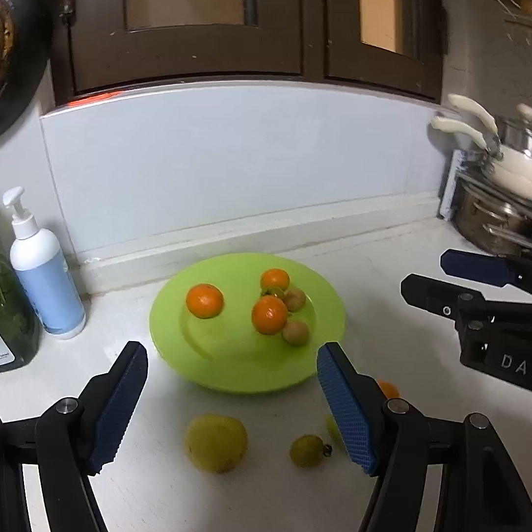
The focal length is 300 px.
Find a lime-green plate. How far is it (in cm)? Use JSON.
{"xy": [166, 328], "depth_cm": 31.7}
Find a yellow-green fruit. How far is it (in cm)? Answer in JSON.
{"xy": [215, 442], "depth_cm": 18.7}
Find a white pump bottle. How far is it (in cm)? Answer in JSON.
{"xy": [44, 274], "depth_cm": 26.5}
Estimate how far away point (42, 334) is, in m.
0.33
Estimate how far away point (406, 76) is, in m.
0.44
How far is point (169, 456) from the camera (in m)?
0.21
